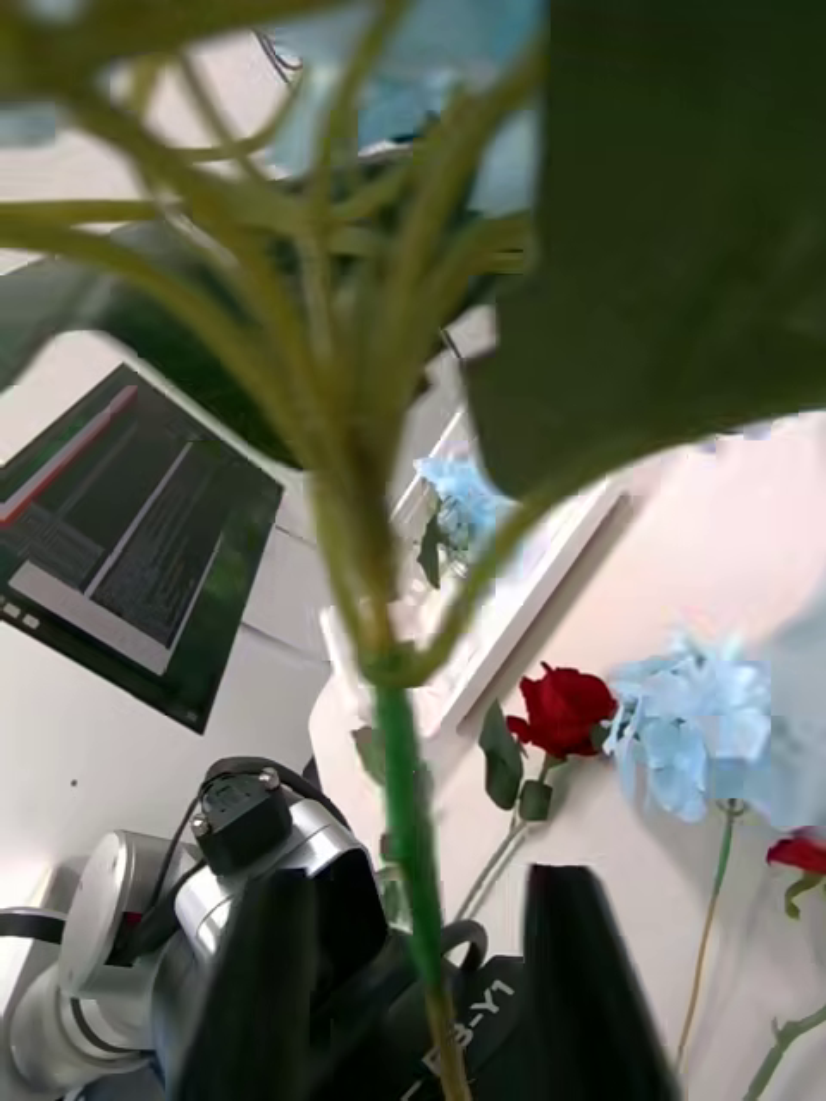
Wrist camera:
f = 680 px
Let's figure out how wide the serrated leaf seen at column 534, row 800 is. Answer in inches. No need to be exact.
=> 1 in
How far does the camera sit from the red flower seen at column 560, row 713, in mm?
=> 516 mm
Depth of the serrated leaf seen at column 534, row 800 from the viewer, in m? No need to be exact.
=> 0.55 m
